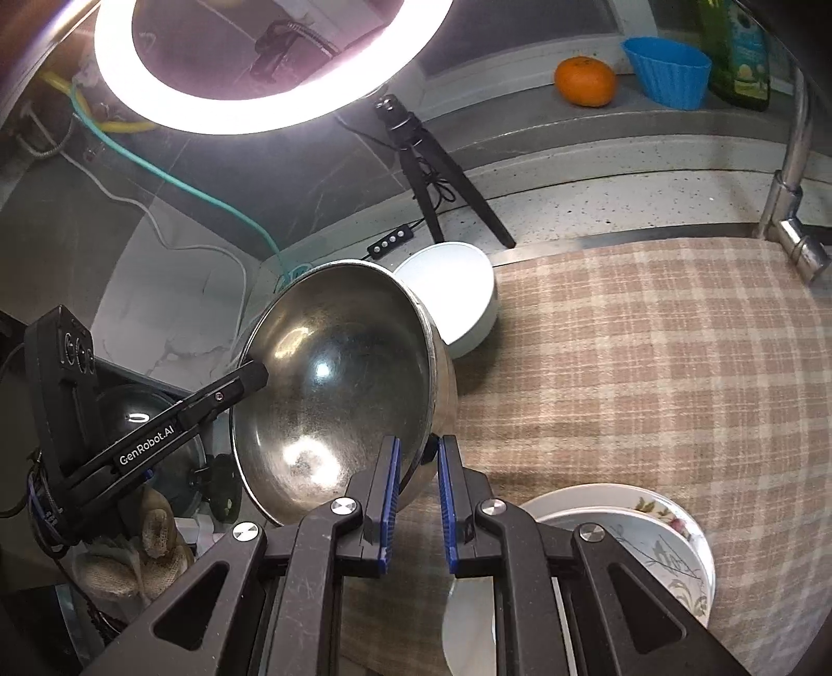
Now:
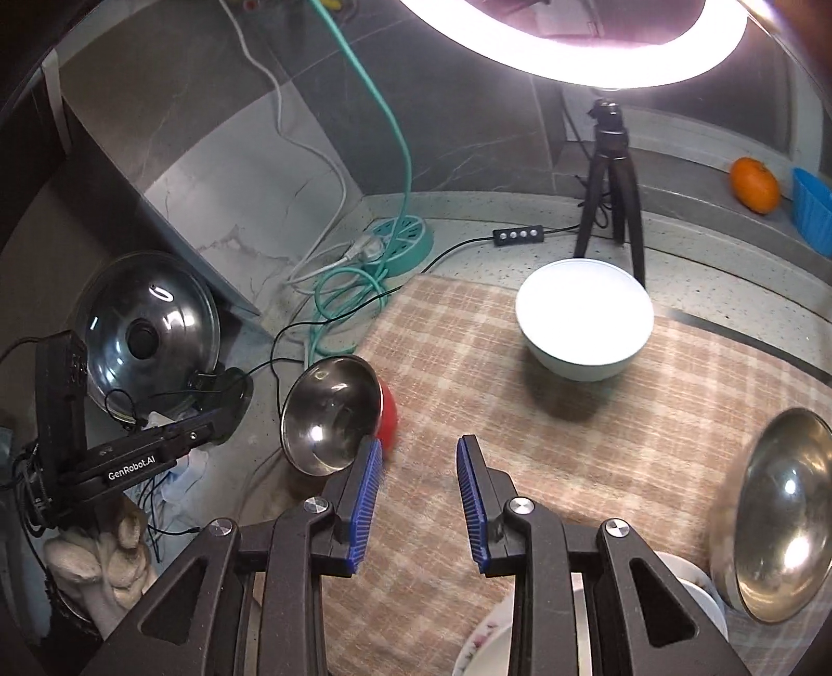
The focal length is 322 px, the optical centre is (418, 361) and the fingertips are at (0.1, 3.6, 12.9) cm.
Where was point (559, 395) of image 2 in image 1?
[457, 375]
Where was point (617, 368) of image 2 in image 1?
[481, 331]
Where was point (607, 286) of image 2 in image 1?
[448, 264]
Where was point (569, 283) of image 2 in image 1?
[421, 275]
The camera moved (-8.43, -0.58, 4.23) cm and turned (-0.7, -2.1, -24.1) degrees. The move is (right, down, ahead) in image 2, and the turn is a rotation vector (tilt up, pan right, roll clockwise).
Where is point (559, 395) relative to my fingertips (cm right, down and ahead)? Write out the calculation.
In image 1: (457, 375)
Lens distortion: too large to triangulate
Estimated depth ≈ 24.7 cm
Right of the camera ≈ 11.7 cm
Down from the camera ≈ 2.8 cm
Offset = (right, down, depth) - fingertips = (11.7, 2.8, 24.7) - (0.1, 3.6, 12.9) = (11.6, -0.8, 11.8) cm
Would the fingertips close on that exact spot? no
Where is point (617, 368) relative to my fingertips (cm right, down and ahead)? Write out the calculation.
In image 1: (481, 331)
Lens distortion: too large to triangulate
Estimated depth ≈ 19.2 cm
Right of the camera ≈ 13.8 cm
Down from the camera ≈ 0.5 cm
Offset = (right, down, depth) - fingertips = (13.8, 0.5, 19.2) - (0.1, 3.6, 12.9) = (13.7, -3.1, 6.3) cm
Would the fingertips close on that exact spot? no
